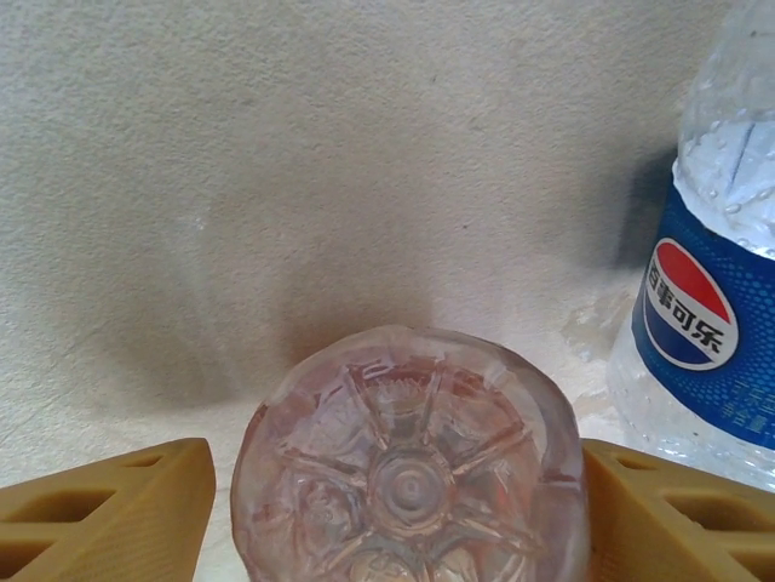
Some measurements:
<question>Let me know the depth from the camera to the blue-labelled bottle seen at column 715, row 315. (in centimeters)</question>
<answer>8.4 cm</answer>
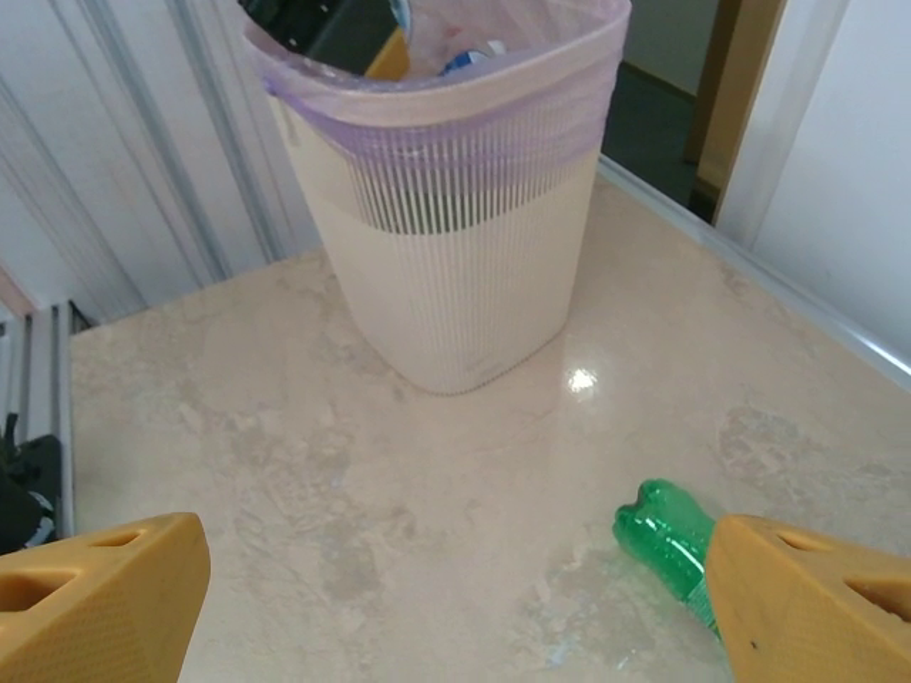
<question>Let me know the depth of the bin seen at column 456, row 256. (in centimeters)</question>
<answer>39.6 cm</answer>
